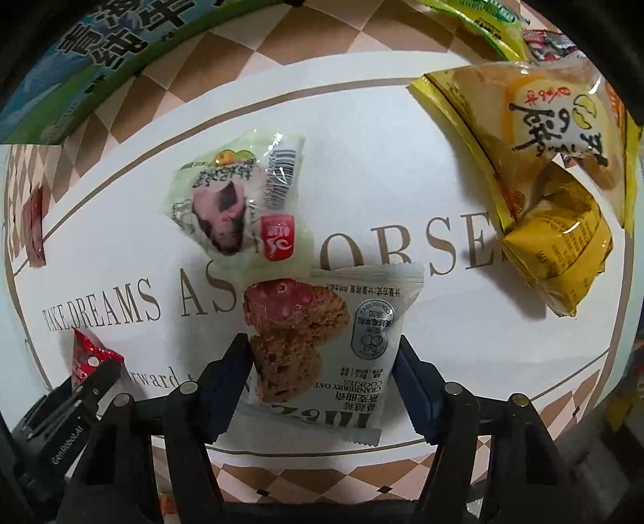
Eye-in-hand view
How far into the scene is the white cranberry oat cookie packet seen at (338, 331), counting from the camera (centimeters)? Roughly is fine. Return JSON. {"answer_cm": 11}
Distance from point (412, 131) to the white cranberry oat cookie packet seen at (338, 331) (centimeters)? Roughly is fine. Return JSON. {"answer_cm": 11}
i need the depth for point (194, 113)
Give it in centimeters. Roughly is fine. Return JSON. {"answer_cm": 12}
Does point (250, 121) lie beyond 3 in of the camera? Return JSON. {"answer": true}
